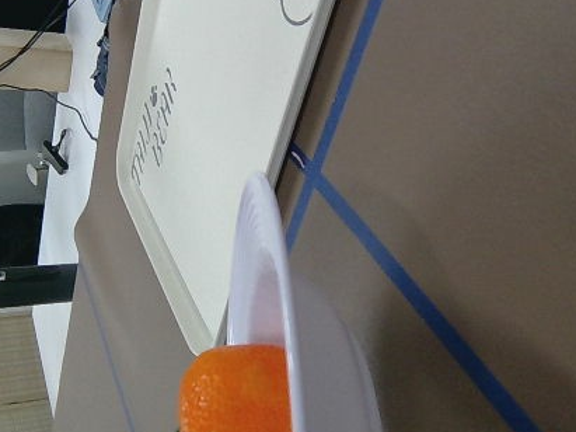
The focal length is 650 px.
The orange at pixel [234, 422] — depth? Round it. Approx. 20 centimetres.
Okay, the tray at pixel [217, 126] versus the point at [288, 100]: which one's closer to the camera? The point at [288, 100].
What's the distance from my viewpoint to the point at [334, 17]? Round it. Approx. 33 centimetres.
